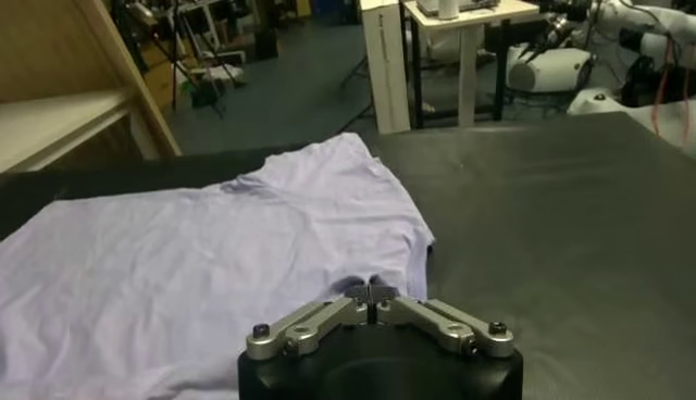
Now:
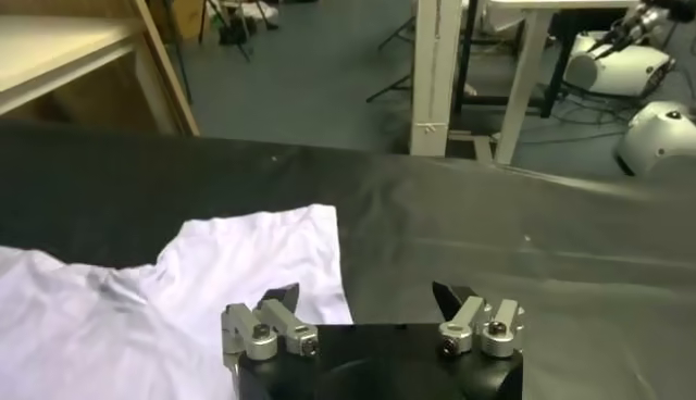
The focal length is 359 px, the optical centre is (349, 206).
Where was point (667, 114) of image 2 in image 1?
[594, 97]
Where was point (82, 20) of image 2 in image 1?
[79, 95]
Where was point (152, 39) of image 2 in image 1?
[146, 100]
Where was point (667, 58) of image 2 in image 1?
[589, 54]
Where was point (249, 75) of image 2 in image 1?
[225, 129]
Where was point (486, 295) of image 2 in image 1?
[436, 199]
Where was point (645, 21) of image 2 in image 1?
[557, 26]
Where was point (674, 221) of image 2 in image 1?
[558, 138]
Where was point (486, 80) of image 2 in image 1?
[440, 97]
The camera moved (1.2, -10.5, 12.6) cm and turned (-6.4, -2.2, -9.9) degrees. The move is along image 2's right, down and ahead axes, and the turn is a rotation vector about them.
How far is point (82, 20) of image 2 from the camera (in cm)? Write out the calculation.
In image 1: (79, 95)
Lens distortion: small
Without the rotation = (79, 95) rotated by (6.4, 2.2, 9.9) degrees = (114, 8)
Parallax in x = 114 - 82 = 32 px
Pixels from centre = 114 - 349 = -235 px
Depth = (focal length * move right - pixels from centre * move ahead) / parallax = (359 * 1.2 - (-235) * 12.6) / 32 = (430.8 - (-2961)) / 32 = 3391.8 / 32 = 106.0 cm
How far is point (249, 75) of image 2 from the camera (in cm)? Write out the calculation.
In image 1: (225, 129)
Lens distortion: small
Without the rotation = (225, 129) rotated by (6.4, 2.2, 9.9) degrees = (255, 67)
Parallax in y = 67 - 75 = -8 px, too small to triangulate
Estimated depth: about 281.4 cm
